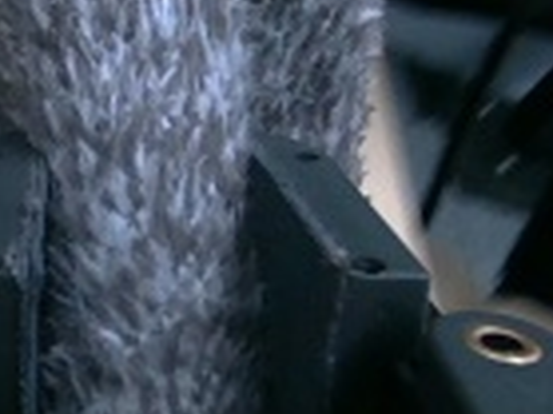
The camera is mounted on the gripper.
Prompt: how far away is the grey fuzzy cloth at column 157, row 65 from the camera in this shot
Give it in cm. Just the number.
Response: 10.0

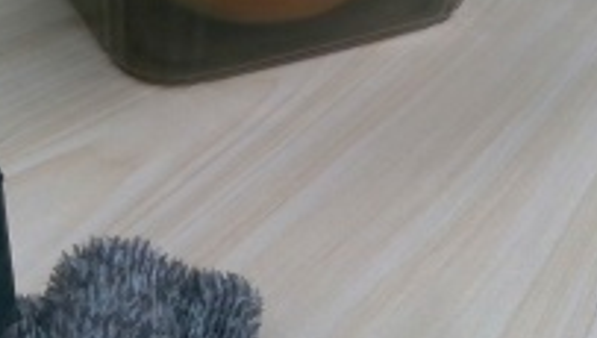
Prompt: how far away is the box wall at column 274, row 19 from the camera in this shot
Give it in cm. Just the number.
Response: 26.7

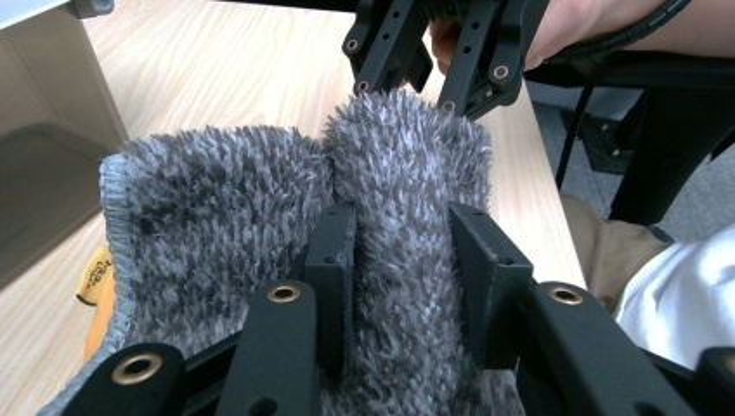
Prompt: how far away is pixel column 650, row 252 from the camera in this shot
Give it in cm. Just the number.
Response: 35.1

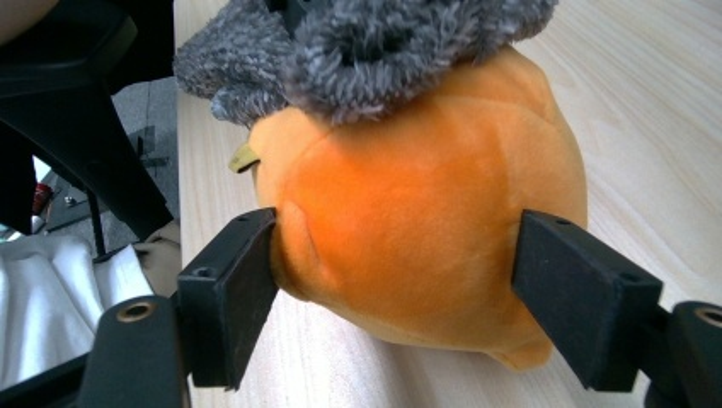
Prompt: how far away is the plush at column 409, row 204 from the camera in this shot
Give it in cm. Just the number.
Response: 8.3

